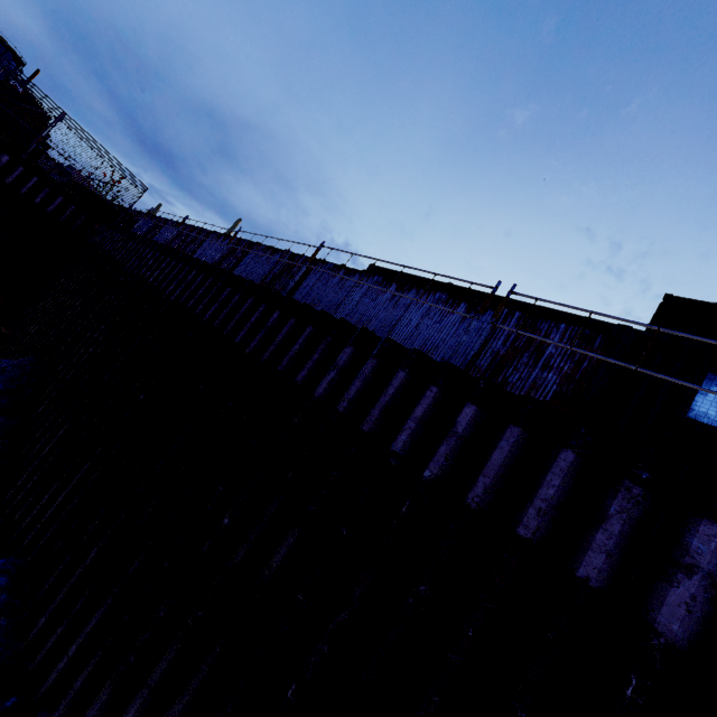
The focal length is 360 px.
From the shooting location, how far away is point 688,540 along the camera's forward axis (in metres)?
2.65

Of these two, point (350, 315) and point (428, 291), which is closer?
point (428, 291)

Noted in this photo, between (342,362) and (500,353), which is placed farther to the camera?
(500,353)

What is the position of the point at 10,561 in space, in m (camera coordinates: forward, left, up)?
(6.55, 6.36, -3.72)

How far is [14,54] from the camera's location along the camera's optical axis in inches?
685

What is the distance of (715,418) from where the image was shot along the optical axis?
4.83 m

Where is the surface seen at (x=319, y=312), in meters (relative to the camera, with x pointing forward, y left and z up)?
(5.95, 0.64, 0.77)

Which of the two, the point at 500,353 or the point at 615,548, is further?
the point at 500,353

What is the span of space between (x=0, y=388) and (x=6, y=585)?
6.76 meters

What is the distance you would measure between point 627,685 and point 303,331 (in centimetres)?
536

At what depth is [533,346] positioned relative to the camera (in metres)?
6.50

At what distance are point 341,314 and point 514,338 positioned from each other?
173 inches

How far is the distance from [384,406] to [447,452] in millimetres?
989

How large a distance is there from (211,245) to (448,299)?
12.0 meters

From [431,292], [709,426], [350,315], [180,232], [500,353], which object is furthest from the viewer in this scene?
[180,232]

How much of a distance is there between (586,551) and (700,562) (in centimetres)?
69

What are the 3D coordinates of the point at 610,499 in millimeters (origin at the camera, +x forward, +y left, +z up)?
(2986, -2095, -1171)

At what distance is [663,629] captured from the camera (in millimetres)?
2480

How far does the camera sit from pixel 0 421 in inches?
366

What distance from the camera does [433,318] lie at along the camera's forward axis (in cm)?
791

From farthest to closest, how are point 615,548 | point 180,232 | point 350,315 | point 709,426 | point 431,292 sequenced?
point 180,232
point 350,315
point 431,292
point 709,426
point 615,548

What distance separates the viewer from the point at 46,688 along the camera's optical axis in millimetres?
4859

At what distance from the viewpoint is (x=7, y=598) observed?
596cm
